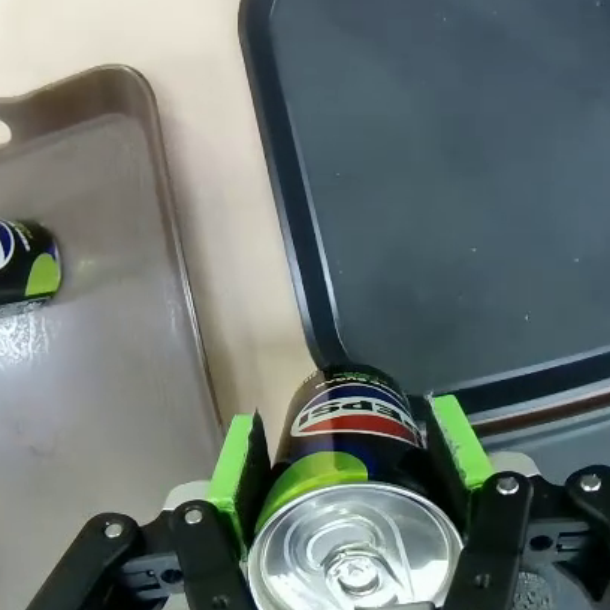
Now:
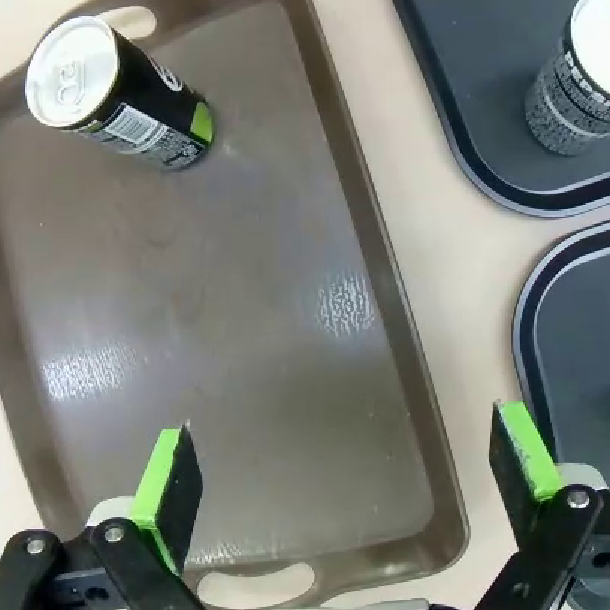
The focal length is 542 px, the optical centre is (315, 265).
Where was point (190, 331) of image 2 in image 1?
[48, 463]
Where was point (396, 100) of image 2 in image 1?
[257, 266]
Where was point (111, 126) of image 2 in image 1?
out of view
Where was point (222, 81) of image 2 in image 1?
[73, 215]
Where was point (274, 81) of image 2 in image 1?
[125, 225]
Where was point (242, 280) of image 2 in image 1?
[93, 430]
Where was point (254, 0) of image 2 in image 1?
[113, 117]
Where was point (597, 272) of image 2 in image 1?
hidden
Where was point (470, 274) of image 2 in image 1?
hidden
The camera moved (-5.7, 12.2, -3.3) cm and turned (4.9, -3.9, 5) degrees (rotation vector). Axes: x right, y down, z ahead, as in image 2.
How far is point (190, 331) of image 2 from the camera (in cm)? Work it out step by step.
In image 1: (48, 463)
Lens distortion: too large to triangulate
Depth by eye ≈ 32.6 cm
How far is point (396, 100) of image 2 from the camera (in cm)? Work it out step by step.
In image 1: (257, 266)
Lens distortion: small
With the camera's turn undone = (257, 266) rotated by (-4.9, 3.9, -5) degrees = (296, 316)
Shift in y = 316 - 100 = 216 px
Pixels from centre = 316 - 265 = 51 px
Depth = (focal length * move down - pixels from centre * move ahead) / shift = (542 * 12.2 - 51 * (-3.3)) / 216 = (6612.4 - (-168.3)) / 216 = 6780.7 / 216 = 31.4 cm
